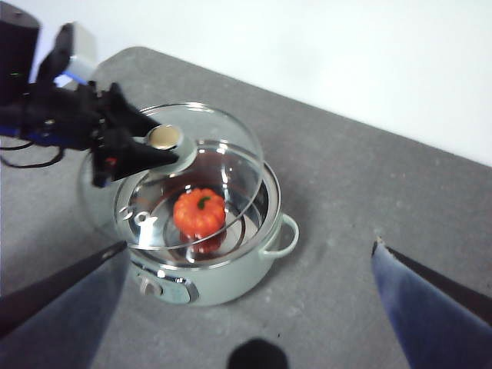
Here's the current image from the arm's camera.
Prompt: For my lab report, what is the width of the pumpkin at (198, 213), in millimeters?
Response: Approximately 79 mm.

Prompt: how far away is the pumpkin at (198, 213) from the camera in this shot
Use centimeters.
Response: I'd estimate 51.7 cm.

